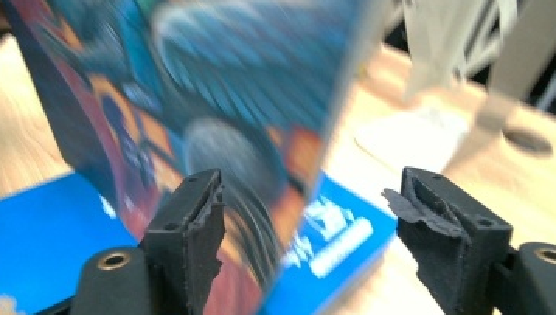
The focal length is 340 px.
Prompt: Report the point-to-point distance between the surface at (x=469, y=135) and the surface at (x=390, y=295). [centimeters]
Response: 15.3

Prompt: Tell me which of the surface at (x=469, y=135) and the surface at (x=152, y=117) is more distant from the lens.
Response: surface at (x=469, y=135)

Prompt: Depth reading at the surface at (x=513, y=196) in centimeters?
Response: 28.5

